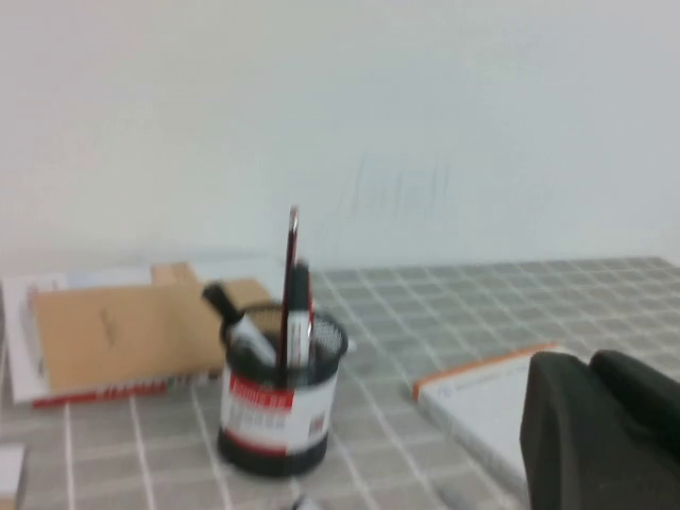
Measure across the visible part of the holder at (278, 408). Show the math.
Real span ≈ 7.8 cm
Edges: (222, 393), (333, 395)
Span in the image = √((333 − 222)² + (395 − 393)²) = 111 px
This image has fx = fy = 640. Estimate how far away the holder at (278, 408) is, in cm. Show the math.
Depth = focal length × real span / span in the image = 640 × 7.8 / 111 = 45.0 cm
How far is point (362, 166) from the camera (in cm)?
73.8
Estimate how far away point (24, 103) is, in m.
0.590
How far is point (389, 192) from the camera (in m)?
0.767
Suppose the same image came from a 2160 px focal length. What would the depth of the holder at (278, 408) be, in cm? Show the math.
Depth = focal length × real span / span in the image = 2160 × 7.8 / 111 = 151.8 cm
